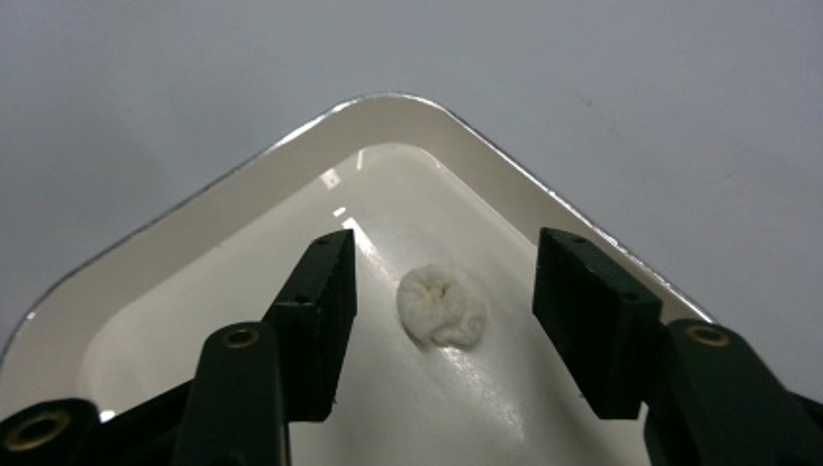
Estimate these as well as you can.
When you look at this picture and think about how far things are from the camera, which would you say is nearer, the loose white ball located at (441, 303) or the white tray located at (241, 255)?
The loose white ball.

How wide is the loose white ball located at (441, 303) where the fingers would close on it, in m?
About 0.024 m.

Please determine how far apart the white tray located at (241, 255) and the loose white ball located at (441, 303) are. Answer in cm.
About 7.1 cm.

